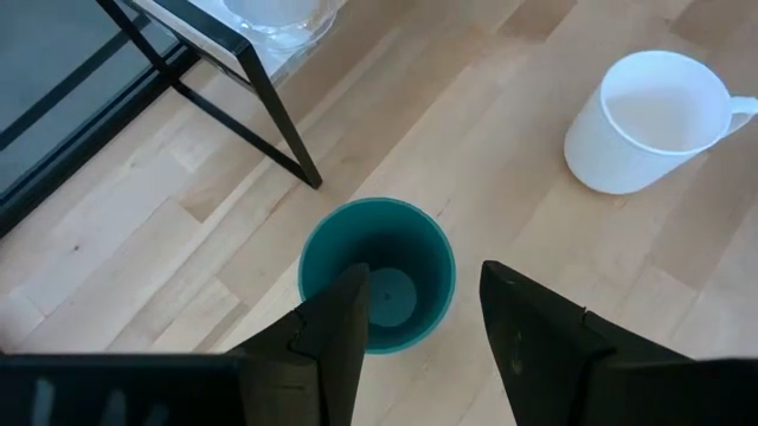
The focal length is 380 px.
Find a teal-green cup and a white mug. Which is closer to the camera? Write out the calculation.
Teal-green cup: at (377, 232), depth ~ 25.9 cm
White mug: at (661, 110), depth ~ 30.5 cm
Compare the depths: 25.9 < 30.5
Closer to the camera: teal-green cup
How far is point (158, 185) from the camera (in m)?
0.372
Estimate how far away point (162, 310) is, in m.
0.332
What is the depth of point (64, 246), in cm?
35.8
